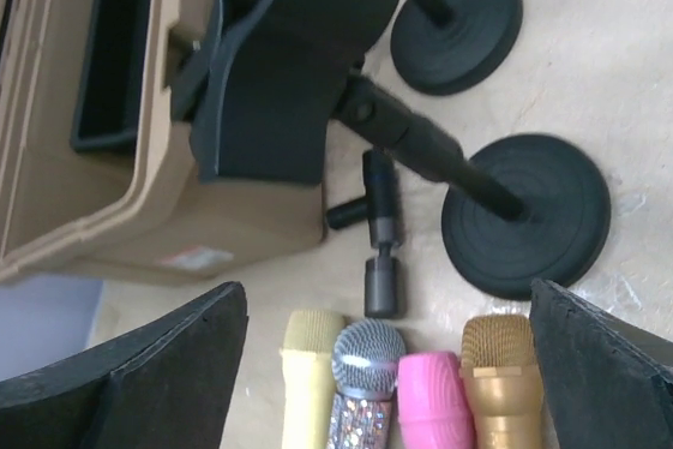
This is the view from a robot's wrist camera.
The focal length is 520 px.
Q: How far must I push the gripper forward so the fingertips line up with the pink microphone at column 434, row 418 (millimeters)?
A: Approx. 44 mm.
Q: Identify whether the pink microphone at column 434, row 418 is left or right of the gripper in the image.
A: Right.
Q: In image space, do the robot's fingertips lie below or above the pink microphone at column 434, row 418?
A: Above.
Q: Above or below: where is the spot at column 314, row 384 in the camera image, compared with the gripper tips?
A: Below.
